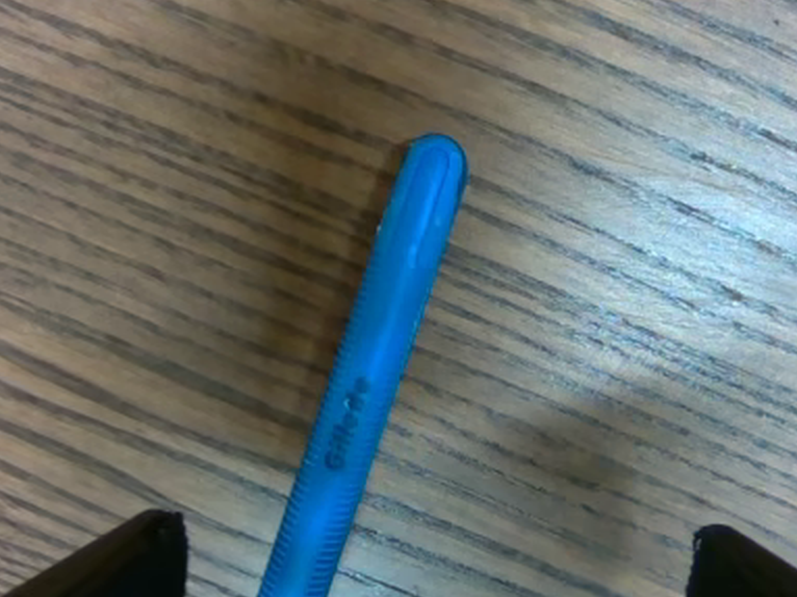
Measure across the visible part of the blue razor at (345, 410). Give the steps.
Physical span ≈ 1.0 cm
Opposite edges: (320, 402), (383, 423)
Span in the image = √((383 - 320)² + (423 - 402)²) = 66 px
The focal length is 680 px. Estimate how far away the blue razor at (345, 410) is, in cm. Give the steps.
Depth = focal length × physical span / span in the image = 680 × 1.0 / 66 = 10.3 cm
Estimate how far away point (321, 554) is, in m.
0.106
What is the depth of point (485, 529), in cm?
11.9
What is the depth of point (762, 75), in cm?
10.7
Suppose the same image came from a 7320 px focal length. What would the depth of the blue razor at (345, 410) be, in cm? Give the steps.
Depth = focal length × physical span / span in the image = 7320 × 1.0 / 66 = 110.9 cm
